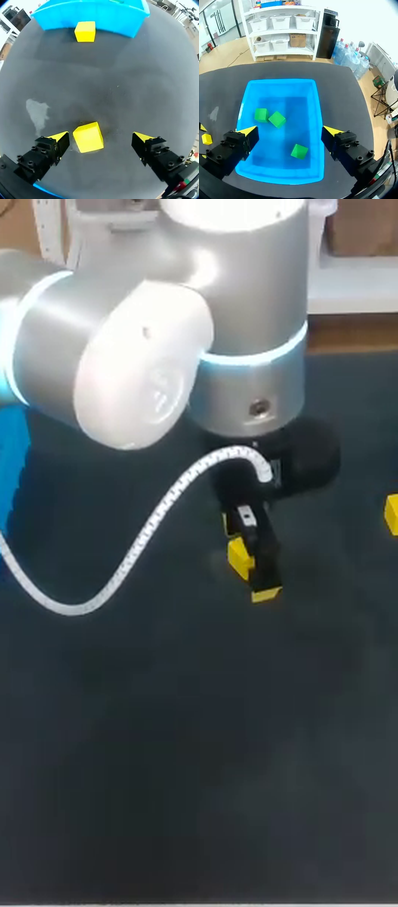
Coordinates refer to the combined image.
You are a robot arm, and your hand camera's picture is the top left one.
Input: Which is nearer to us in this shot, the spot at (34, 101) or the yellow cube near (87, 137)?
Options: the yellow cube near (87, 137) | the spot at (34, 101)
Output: the yellow cube near (87, 137)
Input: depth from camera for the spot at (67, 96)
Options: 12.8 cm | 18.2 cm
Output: 12.8 cm
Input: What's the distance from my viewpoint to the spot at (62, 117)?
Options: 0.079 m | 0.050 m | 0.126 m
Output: 0.126 m
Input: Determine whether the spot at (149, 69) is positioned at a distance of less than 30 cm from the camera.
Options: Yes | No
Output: Yes
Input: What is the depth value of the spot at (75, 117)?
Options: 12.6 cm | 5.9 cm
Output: 12.6 cm
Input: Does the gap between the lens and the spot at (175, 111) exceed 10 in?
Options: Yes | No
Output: No
